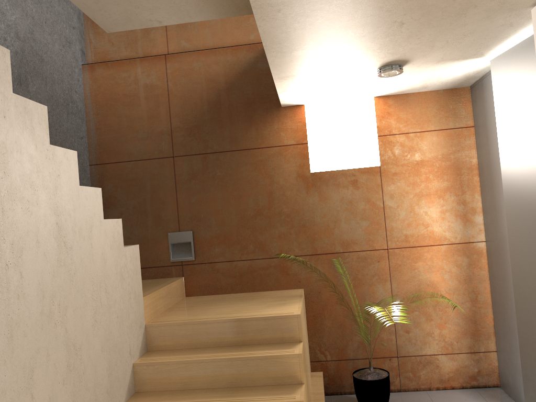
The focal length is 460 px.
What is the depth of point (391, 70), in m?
3.185
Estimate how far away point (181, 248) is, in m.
4.123
